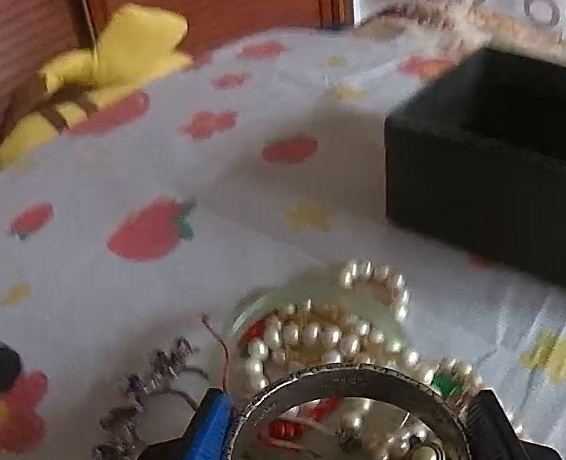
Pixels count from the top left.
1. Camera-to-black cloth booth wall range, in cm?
Not visible
